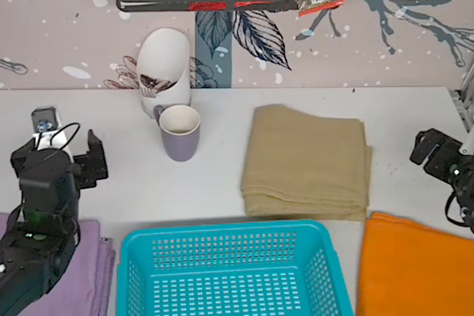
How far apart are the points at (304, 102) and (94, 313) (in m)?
0.674
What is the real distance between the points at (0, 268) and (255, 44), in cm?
80.5
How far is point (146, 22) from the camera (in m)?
1.146
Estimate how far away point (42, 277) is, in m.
0.619
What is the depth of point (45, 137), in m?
0.735
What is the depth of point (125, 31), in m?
1.141
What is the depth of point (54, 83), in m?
1.255
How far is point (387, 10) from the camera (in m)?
1.139
